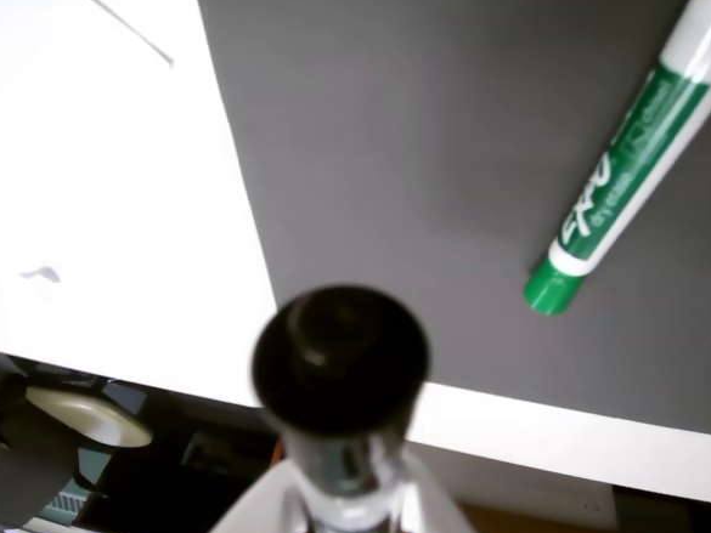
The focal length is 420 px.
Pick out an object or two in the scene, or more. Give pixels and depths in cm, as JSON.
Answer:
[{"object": "mat", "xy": [436, 114], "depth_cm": 13.7}, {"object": "green marker", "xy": [625, 149], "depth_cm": 11.8}]

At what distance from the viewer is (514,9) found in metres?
0.11

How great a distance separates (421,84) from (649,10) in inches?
2.37

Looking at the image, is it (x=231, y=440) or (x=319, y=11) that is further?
(x=231, y=440)

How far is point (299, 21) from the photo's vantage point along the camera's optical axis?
125 millimetres

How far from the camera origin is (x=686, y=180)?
0.440ft

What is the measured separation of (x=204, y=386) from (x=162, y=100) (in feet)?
0.90

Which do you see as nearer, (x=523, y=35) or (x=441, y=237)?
(x=523, y=35)

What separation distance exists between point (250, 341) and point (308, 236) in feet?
0.41

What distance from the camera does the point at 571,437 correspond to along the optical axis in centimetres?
29.1

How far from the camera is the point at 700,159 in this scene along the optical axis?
0.13 metres

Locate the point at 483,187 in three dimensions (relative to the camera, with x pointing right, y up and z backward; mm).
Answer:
(47, 29, -154)

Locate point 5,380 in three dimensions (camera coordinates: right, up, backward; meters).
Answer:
(-0.808, -0.264, -0.981)

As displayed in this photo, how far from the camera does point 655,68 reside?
0.11 metres

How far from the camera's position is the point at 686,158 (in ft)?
0.42

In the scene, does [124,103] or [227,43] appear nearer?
[227,43]

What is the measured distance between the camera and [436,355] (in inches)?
9.75

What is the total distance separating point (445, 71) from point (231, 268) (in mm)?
150
